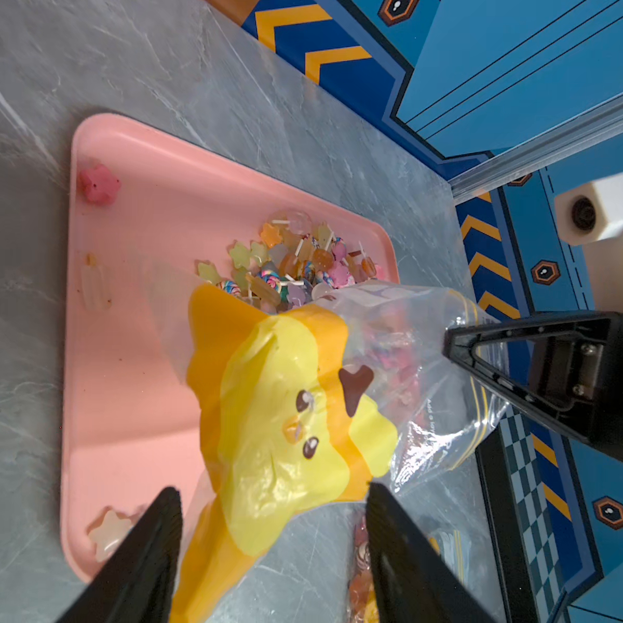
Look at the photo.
Of the pink tray at pixel x=195, y=202 and the emptied ziploc bag at pixel x=337, y=401, which do my fingertips lie closer to?
The emptied ziploc bag
